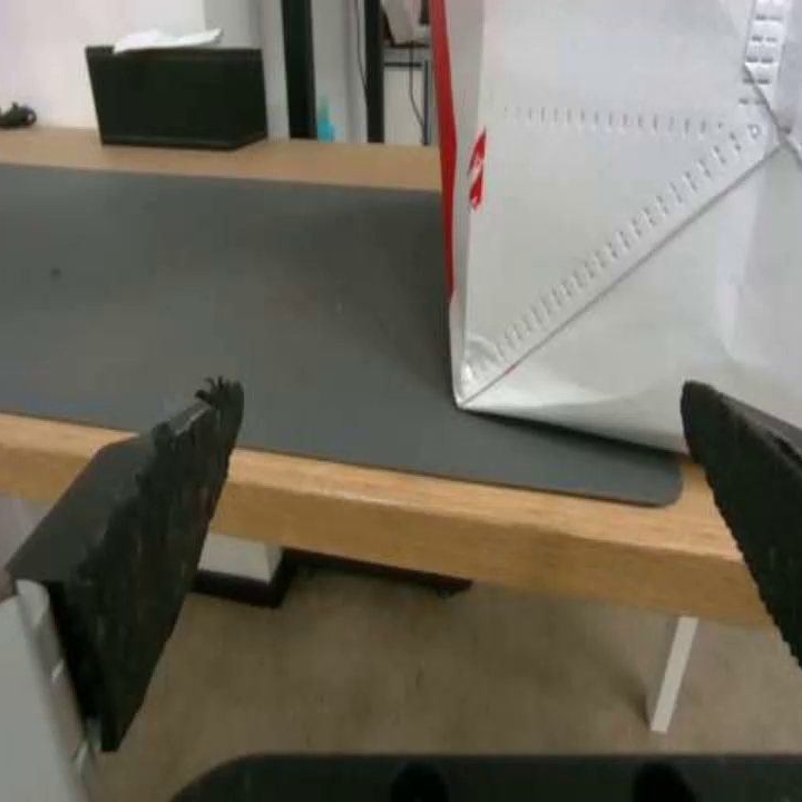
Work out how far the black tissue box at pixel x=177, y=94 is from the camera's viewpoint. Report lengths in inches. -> 28.9 inches.
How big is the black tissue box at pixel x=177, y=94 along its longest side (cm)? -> 23.1 centimeters.
